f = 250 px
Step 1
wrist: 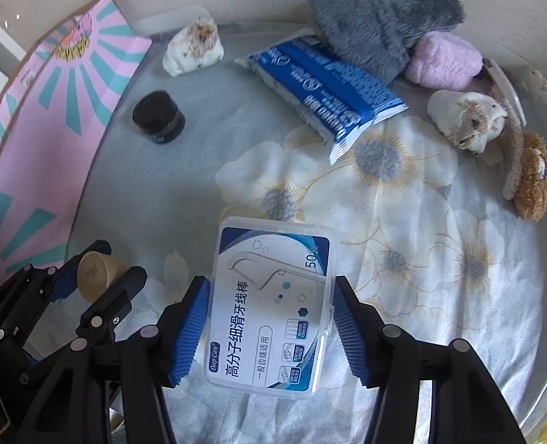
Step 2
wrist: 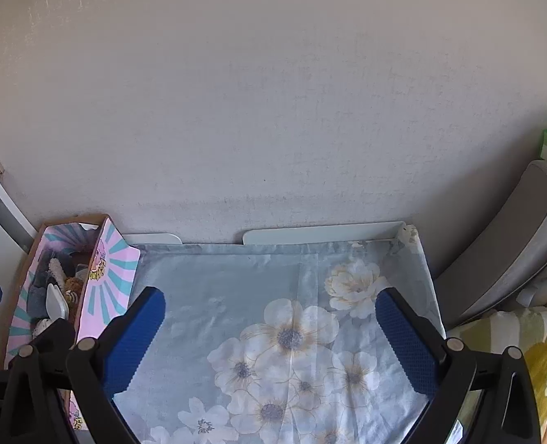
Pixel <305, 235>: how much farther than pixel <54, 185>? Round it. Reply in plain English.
How much farther pixel <305, 235> is than pixel <54, 185> from the camera: 17 cm.
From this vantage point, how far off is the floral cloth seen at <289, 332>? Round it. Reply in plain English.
The camera sees the floral cloth seen at <289, 332> at a depth of 35 cm.
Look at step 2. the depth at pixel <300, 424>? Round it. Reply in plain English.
Judging by eye, pixel <300, 424> is 26 cm from the camera.
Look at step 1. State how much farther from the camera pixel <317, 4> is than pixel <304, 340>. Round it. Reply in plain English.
Pixel <317, 4> is farther from the camera than pixel <304, 340> by 2 cm.
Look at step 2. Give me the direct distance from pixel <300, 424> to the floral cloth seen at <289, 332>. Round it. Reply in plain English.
Taking depth into account, pixel <300, 424> and the floral cloth seen at <289, 332> are 15 cm apart.
